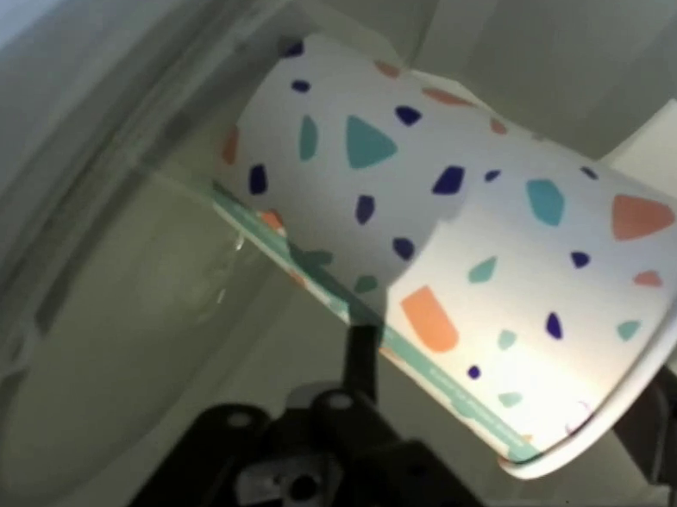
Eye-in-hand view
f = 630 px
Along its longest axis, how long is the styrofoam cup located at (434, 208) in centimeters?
~11.6 cm.
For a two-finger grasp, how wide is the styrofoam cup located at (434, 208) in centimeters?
~6.7 cm.
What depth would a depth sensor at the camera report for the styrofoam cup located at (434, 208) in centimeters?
~14.3 cm.
